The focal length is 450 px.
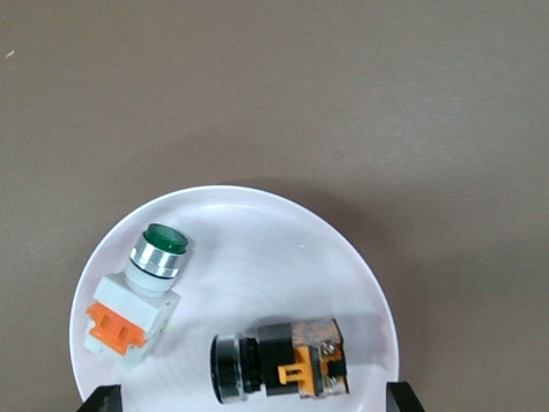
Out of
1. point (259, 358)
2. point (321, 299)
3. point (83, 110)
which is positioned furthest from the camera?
point (83, 110)

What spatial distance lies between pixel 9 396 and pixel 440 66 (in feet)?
1.101

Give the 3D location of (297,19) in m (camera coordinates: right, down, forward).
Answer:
(0.012, -0.100, 0.244)

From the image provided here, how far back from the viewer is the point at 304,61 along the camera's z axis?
24.6 centimetres

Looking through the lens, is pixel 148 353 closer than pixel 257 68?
No

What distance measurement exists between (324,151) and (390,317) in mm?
96

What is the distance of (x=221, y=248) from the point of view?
0.845 ft

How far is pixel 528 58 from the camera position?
0.225 meters

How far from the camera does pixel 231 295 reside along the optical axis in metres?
0.261

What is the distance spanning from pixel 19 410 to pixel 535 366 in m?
0.321

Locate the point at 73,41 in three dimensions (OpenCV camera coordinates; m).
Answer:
(-0.118, -0.097, 0.269)

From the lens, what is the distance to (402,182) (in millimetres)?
240

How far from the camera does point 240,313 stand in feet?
0.855

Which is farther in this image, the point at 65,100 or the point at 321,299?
the point at 65,100

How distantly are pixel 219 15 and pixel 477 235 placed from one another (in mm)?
185

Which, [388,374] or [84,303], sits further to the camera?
[84,303]

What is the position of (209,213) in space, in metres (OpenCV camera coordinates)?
(-0.037, 0.005, 0.254)

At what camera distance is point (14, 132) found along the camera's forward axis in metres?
0.280

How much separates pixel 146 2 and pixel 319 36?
101mm

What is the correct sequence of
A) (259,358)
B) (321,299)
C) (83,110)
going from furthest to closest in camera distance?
(83,110), (321,299), (259,358)

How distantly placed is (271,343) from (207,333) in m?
0.057

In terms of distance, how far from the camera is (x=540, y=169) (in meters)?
0.227

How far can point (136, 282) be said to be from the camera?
0.788ft
